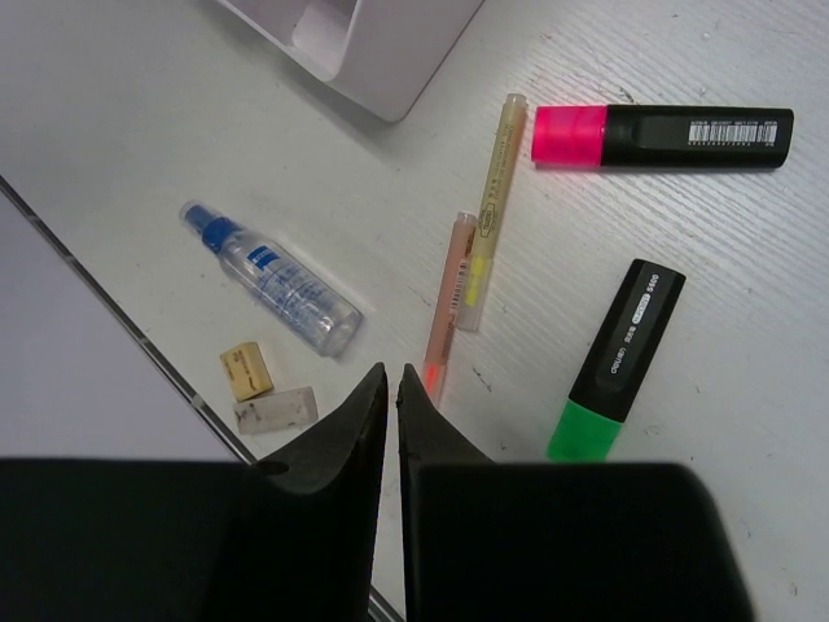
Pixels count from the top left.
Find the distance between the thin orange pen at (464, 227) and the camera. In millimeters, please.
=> 262 mm
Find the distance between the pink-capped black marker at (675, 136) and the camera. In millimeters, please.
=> 217 mm
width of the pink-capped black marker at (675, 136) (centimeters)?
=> 2.5 cm
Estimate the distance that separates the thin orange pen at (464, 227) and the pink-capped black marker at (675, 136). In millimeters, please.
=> 103 mm
